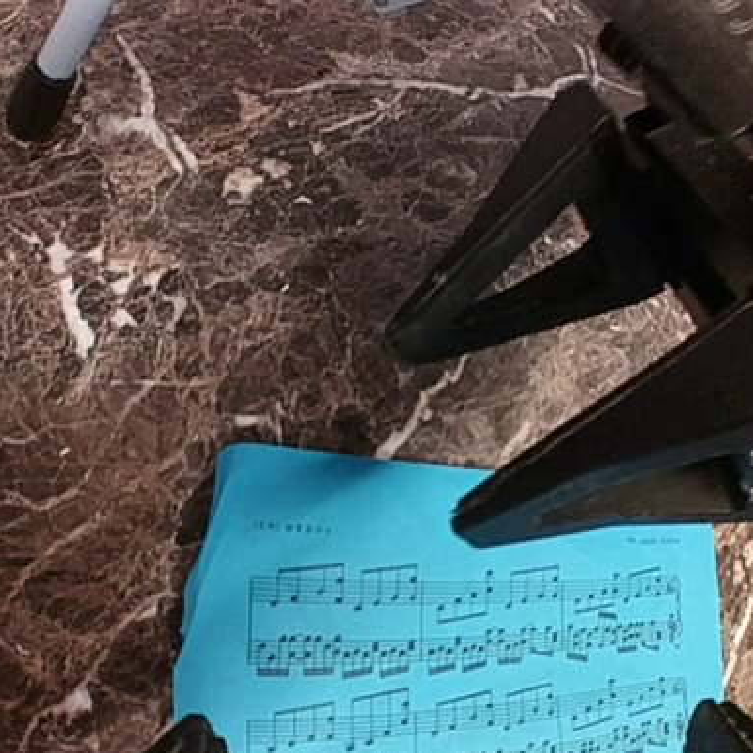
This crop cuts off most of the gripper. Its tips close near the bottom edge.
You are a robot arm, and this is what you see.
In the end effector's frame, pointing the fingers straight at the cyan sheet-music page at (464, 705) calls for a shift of 2 mm right and 79 mm down.
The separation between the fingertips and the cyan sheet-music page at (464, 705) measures 109 mm.
